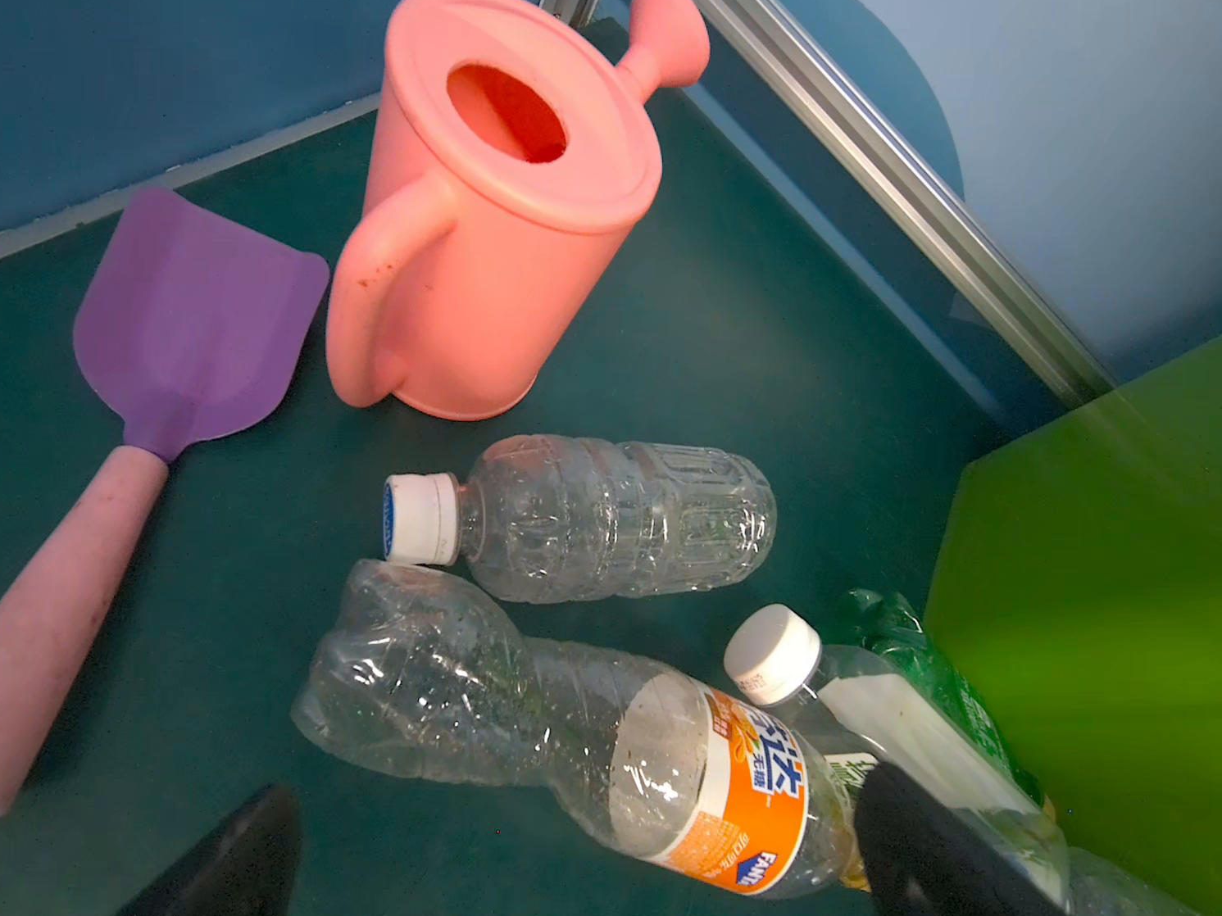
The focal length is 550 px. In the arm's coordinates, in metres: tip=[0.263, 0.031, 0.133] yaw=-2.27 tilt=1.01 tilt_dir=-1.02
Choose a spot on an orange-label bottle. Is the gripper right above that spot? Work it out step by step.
Orange-label bottle: pixel (712, 785)
Where the gripper would land: (430, 787)
Gap right in the image ≈ 0.087 m
Gap up in the image ≈ 0.000 m
Image right, in the arm's axes = (cos(yaw), sin(yaw)) = (cos(-2.27), sin(-2.27)) = (-0.644, -0.765)
Image up, in the arm's axes = (-sin(yaw), cos(yaw)) = (0.765, -0.644)
Move = gap right · image right + gap up · image up = 0.087 · (-0.644, -0.765) + 0.000 · (0.765, -0.644) = (-0.056, -0.067) m
Target = tip + move = (0.263, 0.031) + (-0.056, -0.067) = (0.207, -0.036) m
Distance to move = √((-0.056)² + (-0.067)²) = 0.087 m
Lined up (within 0.02 m)? 0.087 ≥ 0.02, so no
